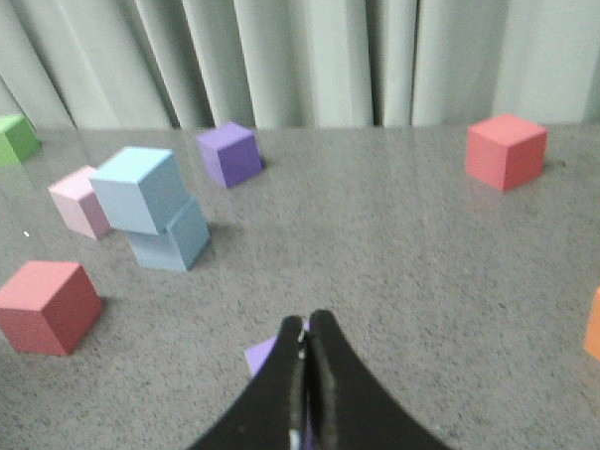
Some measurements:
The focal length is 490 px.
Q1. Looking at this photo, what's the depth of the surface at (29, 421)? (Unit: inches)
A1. Approx. 16.1 inches

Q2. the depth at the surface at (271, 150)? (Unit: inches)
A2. Approx. 28.9 inches

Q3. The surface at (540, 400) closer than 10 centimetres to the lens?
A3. No

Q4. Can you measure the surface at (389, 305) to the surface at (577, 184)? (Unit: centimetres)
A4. Approx. 28.5 centimetres

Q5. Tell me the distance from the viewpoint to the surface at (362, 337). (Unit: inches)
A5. Approx. 16.8 inches

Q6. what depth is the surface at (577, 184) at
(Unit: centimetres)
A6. Approx. 56.0 centimetres

